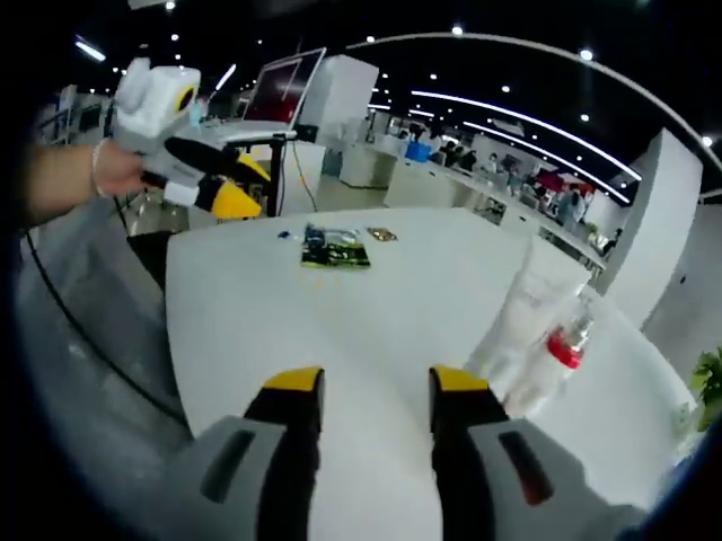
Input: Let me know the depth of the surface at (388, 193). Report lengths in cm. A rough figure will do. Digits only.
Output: 310
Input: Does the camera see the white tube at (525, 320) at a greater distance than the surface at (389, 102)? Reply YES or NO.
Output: NO.
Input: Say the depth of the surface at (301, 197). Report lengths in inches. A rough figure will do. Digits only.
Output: 80
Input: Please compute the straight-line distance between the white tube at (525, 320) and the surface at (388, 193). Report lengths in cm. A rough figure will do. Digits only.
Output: 311
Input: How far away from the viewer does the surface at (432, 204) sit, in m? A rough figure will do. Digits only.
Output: 2.69
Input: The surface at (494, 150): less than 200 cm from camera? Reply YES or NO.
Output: NO.
